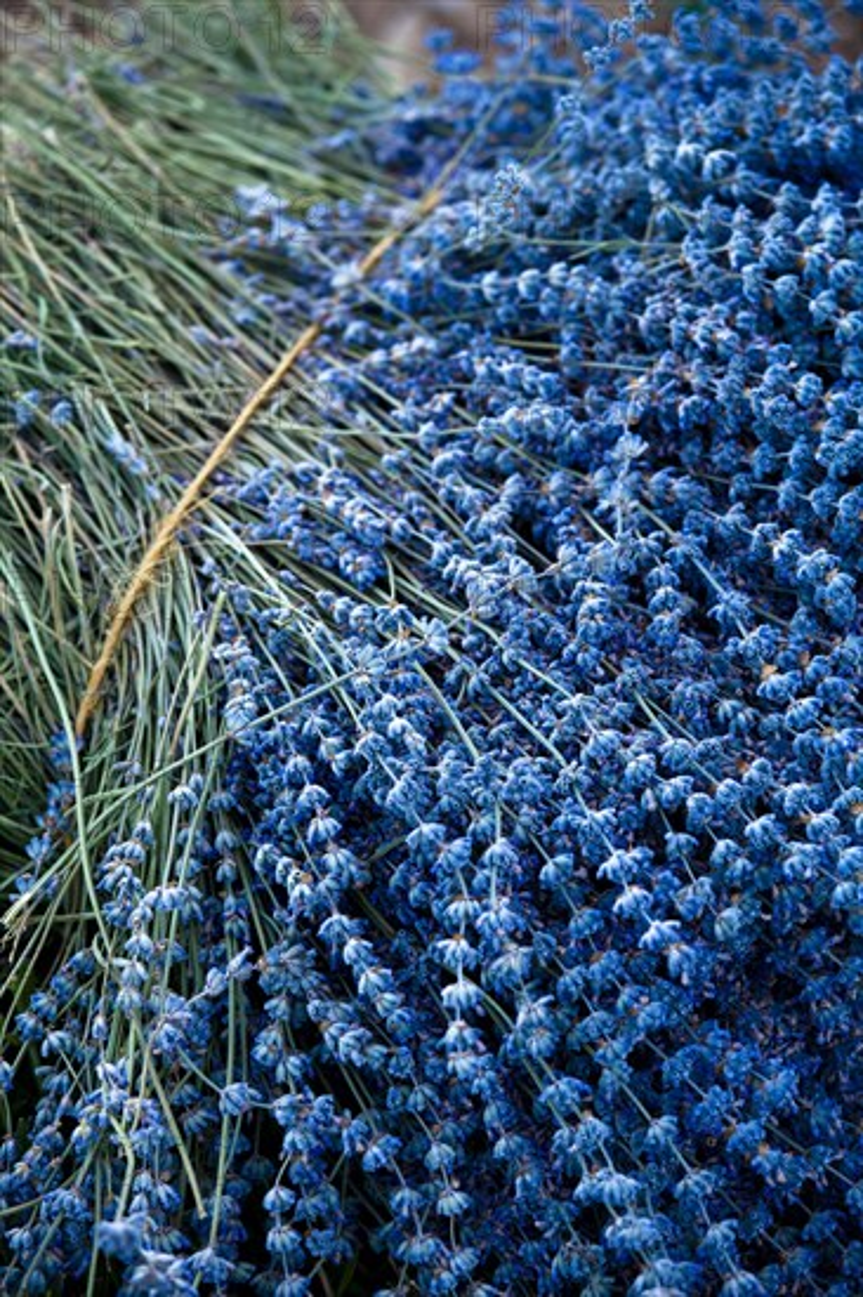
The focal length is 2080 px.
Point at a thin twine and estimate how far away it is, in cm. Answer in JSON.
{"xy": [208, 470], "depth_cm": 69.7}
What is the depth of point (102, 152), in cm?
82.0
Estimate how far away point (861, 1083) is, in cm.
58.6
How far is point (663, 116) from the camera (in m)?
0.723
